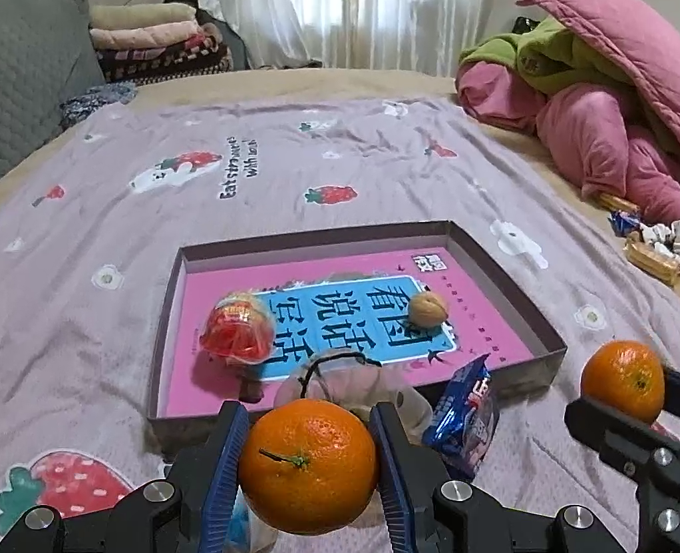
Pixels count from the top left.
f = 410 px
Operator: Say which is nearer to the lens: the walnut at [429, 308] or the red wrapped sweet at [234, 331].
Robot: The red wrapped sweet.
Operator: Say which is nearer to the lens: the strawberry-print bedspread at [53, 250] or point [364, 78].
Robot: The strawberry-print bedspread at [53, 250].
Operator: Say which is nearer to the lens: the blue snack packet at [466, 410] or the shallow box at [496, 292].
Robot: The blue snack packet.
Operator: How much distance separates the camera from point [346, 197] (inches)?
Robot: 22.3 in.
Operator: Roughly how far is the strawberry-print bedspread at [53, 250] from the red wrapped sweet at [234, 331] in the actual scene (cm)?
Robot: 33.5 cm.
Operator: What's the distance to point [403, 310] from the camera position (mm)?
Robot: 365 mm.
